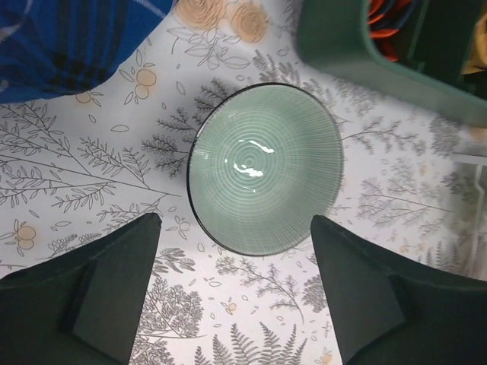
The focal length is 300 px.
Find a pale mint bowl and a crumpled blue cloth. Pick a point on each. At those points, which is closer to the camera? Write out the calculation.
Pale mint bowl: at (265, 167), depth ≈ 24.1 cm
Crumpled blue cloth: at (61, 38), depth ≈ 14.0 cm
Compare the depths: 14.0 < 24.1
Closer: crumpled blue cloth
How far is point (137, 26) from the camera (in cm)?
17.1
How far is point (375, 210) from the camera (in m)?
0.317
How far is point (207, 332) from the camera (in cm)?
26.9
